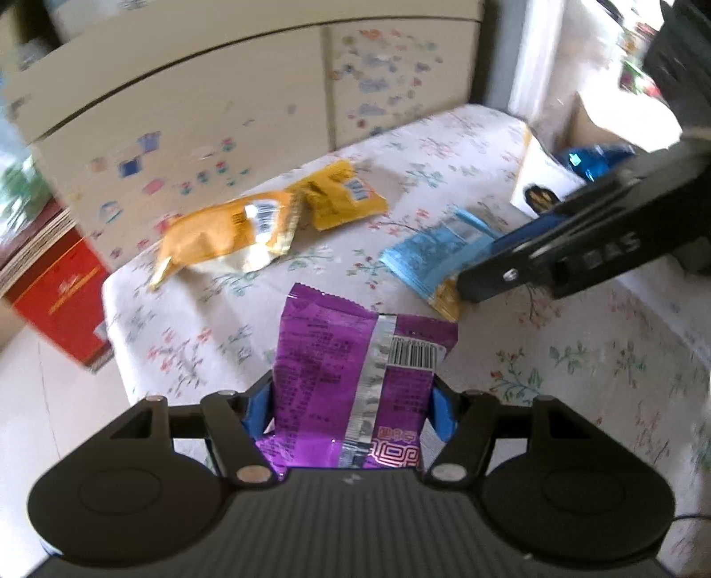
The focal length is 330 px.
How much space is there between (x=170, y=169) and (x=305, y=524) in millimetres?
282

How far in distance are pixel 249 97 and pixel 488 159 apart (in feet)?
0.85

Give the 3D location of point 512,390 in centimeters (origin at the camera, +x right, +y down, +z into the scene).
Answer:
(9.7, 5.5, 17.8)

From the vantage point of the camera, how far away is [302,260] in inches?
9.70

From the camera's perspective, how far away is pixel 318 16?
215mm

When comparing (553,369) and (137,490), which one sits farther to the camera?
(553,369)

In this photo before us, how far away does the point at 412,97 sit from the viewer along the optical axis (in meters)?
0.36

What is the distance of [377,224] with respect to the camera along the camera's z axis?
267 millimetres

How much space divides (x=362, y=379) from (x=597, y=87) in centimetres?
63.6

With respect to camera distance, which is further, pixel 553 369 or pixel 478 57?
pixel 478 57

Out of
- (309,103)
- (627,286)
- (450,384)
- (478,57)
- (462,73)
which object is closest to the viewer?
(450,384)

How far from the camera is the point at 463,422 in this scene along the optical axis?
0.263 feet

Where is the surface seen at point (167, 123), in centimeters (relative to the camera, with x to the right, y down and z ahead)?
(-14.7, -14.0, 20.7)

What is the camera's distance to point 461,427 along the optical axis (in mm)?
78

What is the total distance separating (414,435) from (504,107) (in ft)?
1.89

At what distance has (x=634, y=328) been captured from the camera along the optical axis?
0.19m

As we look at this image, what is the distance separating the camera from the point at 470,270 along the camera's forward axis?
0.492ft

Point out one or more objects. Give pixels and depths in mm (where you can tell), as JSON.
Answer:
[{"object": "yellow packet", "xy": [342, 195], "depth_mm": 261}, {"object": "purple snack bag", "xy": [355, 378], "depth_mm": 121}, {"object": "floral tablecloth", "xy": [577, 378], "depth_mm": 178}, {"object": "orange bag", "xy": [226, 235], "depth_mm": 216}, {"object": "red box", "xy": [62, 293]}]
